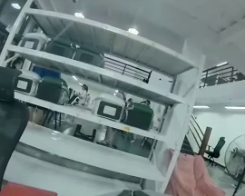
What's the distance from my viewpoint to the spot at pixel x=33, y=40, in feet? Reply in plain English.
Depth: 4.3 ft.
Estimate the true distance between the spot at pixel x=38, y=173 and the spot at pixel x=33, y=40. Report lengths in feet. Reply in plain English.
They're about 5.0 ft apart.
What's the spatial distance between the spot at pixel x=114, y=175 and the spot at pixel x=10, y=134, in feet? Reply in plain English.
Approximately 5.3 ft.
